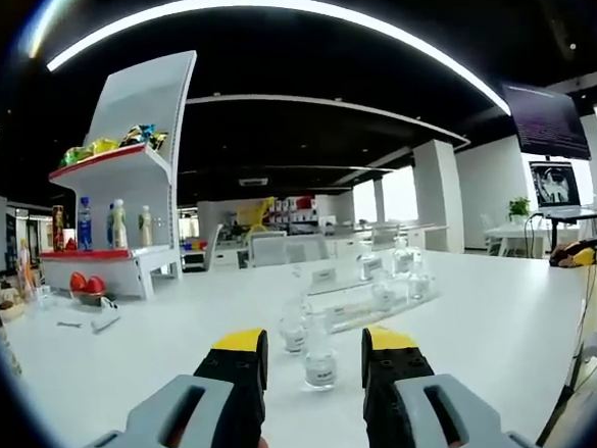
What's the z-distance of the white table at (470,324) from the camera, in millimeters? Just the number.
269
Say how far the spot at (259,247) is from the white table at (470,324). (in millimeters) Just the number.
1082
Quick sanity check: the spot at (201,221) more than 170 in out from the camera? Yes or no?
yes
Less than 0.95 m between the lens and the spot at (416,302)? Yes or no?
yes
